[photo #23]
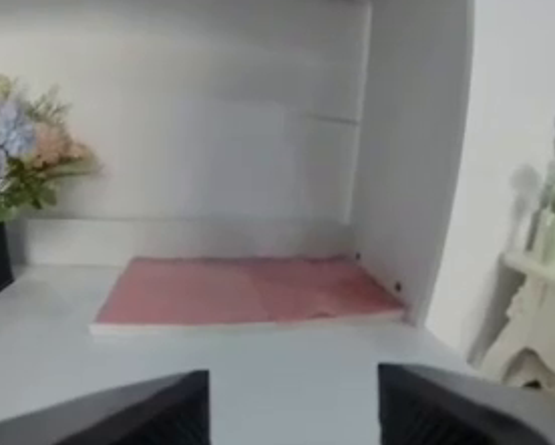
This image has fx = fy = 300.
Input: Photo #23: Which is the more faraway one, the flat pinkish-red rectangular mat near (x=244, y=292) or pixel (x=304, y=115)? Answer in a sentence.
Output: Pixel (x=304, y=115) is deeper.
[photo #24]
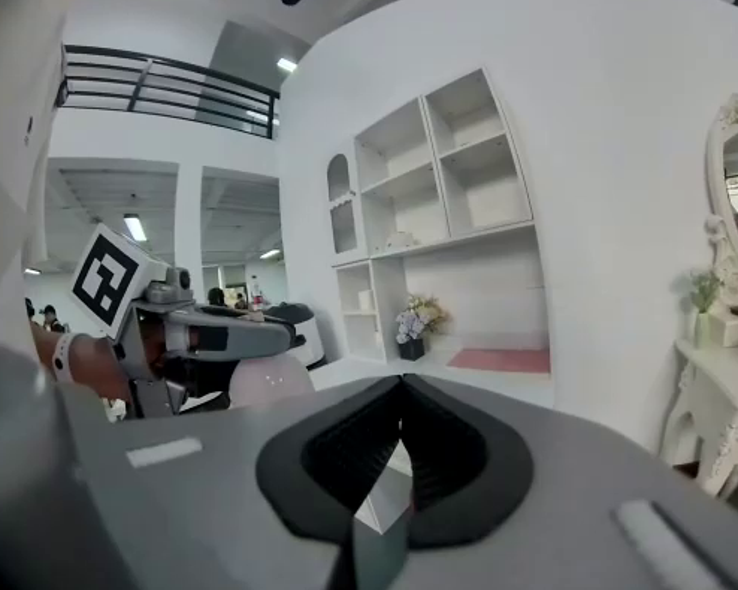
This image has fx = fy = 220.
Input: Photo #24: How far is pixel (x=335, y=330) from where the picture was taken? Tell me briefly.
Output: 1672 mm.
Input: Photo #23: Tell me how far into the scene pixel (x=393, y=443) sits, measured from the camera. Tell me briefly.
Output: Maybe 74 mm.
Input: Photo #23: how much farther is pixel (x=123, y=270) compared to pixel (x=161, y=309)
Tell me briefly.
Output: by 81 mm
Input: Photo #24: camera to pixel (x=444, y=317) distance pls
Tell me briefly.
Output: 1025 mm from the camera.
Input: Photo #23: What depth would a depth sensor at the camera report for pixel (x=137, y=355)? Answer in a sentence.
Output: The depth is 278 mm.
